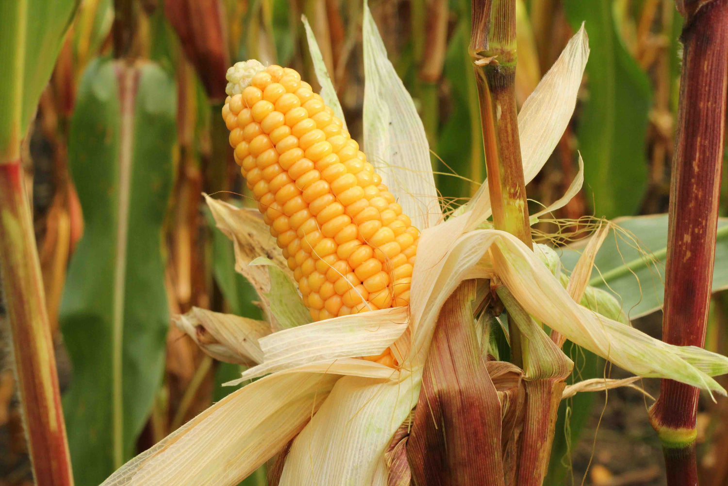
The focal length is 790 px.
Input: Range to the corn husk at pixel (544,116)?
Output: 36.2 centimeters.
